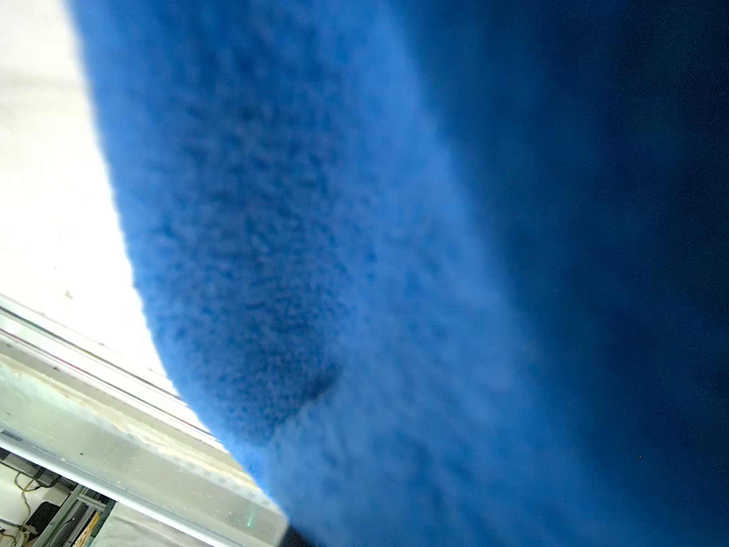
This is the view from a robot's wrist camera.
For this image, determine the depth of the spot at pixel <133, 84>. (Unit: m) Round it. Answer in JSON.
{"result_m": 0.06}

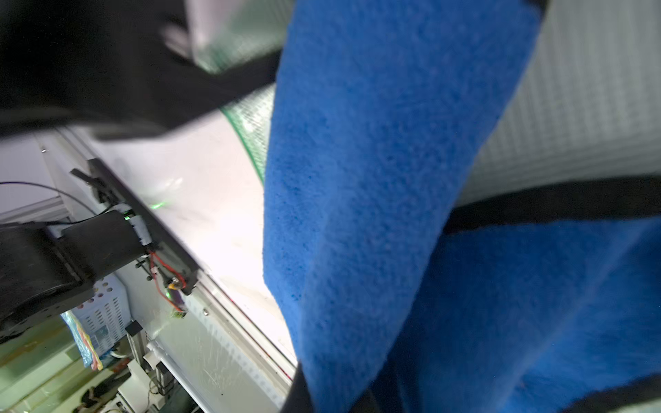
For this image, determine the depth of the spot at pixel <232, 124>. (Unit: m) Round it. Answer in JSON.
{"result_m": 0.15}

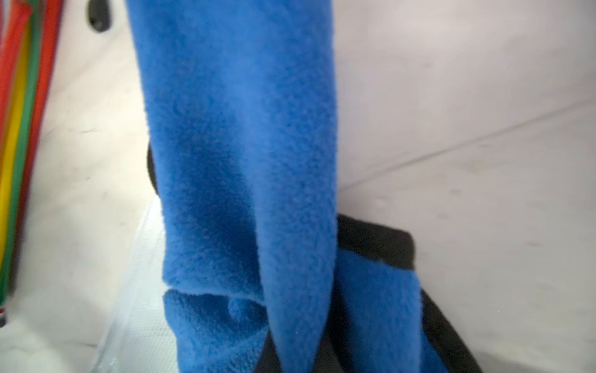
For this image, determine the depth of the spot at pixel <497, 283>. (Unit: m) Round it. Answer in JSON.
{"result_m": 0.08}

